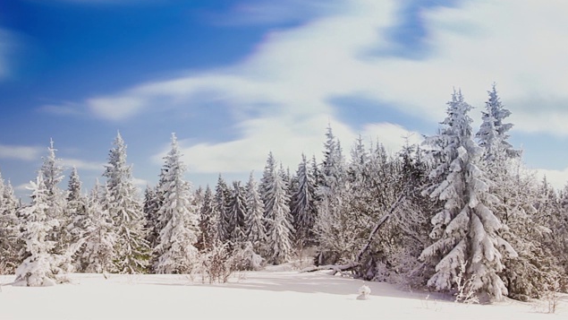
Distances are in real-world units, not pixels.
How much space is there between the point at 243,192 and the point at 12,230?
1122 inches

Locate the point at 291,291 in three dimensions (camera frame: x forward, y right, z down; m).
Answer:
(11.89, 0.20, 3.64)

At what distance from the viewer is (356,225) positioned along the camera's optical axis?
75.4 ft

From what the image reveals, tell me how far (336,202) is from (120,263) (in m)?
17.4

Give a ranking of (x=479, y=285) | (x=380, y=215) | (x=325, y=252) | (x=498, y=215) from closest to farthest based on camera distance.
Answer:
(x=479, y=285)
(x=498, y=215)
(x=380, y=215)
(x=325, y=252)

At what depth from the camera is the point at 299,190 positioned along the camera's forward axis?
59.7 m

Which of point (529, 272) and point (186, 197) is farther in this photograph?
point (186, 197)

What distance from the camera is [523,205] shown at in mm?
18945

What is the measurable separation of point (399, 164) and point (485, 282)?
929 cm

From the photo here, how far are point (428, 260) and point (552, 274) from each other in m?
5.46

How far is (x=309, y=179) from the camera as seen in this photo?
192ft

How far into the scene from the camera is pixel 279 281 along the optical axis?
52.7ft

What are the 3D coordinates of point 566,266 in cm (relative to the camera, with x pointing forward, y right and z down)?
(3308, 2175, 819)

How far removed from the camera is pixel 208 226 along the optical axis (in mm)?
49641

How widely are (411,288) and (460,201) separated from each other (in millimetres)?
4011

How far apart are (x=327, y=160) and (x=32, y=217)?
42129mm

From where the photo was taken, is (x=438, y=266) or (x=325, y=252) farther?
(x=325, y=252)

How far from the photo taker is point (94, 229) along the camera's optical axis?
29205 mm

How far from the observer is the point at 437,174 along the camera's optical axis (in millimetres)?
17697

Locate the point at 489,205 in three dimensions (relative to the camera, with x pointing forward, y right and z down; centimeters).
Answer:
(1685, 807, 179)

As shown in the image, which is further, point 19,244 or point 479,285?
point 19,244

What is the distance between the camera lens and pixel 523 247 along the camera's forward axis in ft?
55.5

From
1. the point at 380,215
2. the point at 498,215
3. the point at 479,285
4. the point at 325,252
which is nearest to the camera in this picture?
the point at 479,285
